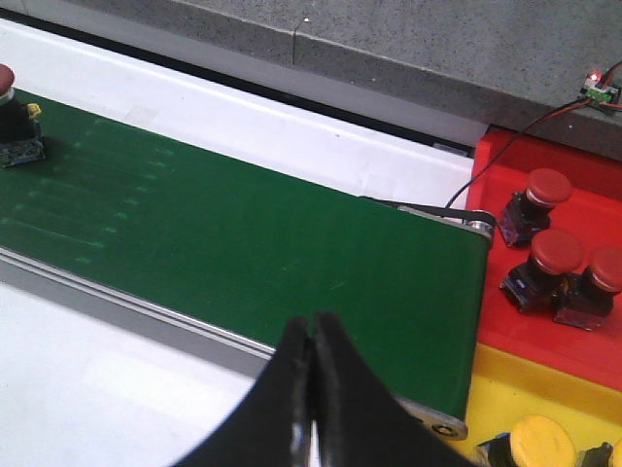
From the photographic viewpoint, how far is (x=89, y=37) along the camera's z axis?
609mm

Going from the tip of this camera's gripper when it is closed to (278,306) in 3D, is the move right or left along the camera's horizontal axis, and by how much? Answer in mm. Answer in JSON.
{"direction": "left", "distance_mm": 23}

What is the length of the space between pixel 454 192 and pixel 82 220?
1.160 feet

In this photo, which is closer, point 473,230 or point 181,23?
point 473,230

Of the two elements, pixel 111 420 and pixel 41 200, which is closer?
pixel 111 420

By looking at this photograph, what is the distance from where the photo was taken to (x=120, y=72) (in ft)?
1.898

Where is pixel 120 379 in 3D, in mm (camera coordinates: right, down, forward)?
(-140, 118, 362)

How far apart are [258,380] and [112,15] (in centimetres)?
58.3

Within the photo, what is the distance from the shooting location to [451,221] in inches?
15.24

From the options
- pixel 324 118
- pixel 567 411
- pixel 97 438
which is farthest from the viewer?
pixel 324 118

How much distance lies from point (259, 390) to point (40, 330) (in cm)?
36.5

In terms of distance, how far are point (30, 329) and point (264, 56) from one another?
34.3 cm

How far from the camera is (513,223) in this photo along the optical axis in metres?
0.449

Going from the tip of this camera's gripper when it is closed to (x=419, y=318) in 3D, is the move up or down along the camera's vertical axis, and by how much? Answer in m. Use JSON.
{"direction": "down", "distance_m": 0.035}

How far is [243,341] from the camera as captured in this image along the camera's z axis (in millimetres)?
318

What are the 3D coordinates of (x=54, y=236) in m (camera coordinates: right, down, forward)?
(-0.184, 0.011, 0.352)

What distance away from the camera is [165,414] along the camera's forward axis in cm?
34.9

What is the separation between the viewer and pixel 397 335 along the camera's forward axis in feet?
1.070

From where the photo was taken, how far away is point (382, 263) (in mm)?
360

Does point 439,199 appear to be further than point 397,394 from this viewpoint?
Yes

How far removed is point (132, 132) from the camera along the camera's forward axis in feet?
1.382

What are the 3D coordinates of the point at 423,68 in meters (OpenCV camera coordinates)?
(0.112, -0.149, 0.468)

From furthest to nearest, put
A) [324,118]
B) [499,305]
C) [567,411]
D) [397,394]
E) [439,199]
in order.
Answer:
[324,118] → [439,199] → [499,305] → [567,411] → [397,394]

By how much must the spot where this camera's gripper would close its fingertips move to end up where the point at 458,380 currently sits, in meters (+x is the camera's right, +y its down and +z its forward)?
(0.094, 0.070, 0.194)

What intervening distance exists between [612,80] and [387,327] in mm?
346

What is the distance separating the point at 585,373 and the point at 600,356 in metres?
0.055

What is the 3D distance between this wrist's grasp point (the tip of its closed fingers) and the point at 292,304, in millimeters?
220
